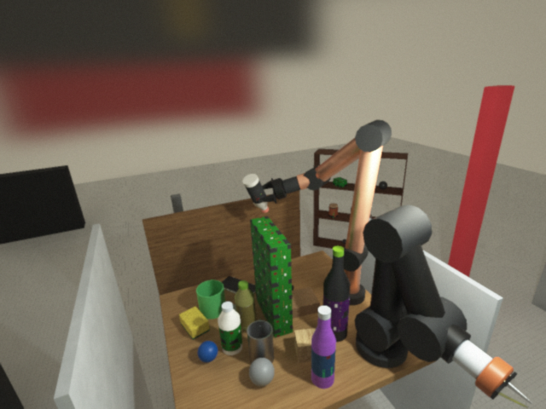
The box at pixel column 272, row 274 and the mug at pixel column 212, row 302 sit about 27.9 centimetres from each other.
Looking through the camera, the bottle at pixel column 323, row 350 is about 77.2 centimetres away.
The z-distance from the camera to the mug at pixel column 212, row 302 is 104.7 centimetres.
The box at pixel column 272, row 274 has a depth from the camera of 89.2 centimetres.
The point at column 241, row 342 sits 94.0 centimetres from the camera.
For the point at column 319, row 354 versus the point at column 238, row 305, closer to the camera is the point at column 319, row 354.
The real-world distance between the point at column 319, row 354 and the point at column 241, row 342 is approximately 26.4 centimetres.
The straight-line distance between the bottle at pixel column 323, row 350 and the point at column 339, row 346 is 20.1 centimetres.
